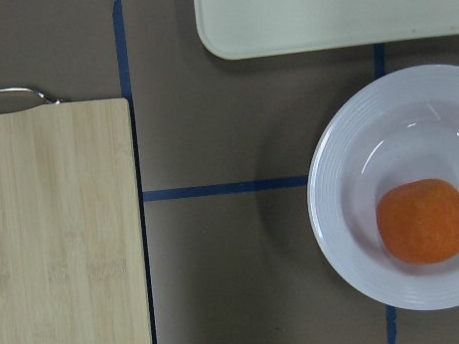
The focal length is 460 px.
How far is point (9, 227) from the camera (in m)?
0.45
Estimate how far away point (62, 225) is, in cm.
44.8
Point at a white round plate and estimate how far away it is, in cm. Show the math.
Pixel: (414, 125)
Endpoints: (397, 72), (397, 306)
Size in the image = 306 - 72 = 234 px
Physical size ≈ 21.3 cm
Depth = focal length * physical size / size in the image = 460 * 21.3 / 234 = 41.9 cm
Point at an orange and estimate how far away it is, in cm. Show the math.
Pixel: (423, 218)
Endpoints: (411, 183), (437, 262)
Size in the image = sqrt((437 - 411)^2 + (262 - 183)^2) = 83 px
Physical size ≈ 7.2 cm
Depth = focal length * physical size / size in the image = 460 * 7.2 / 83 = 39.9 cm
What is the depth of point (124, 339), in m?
0.46
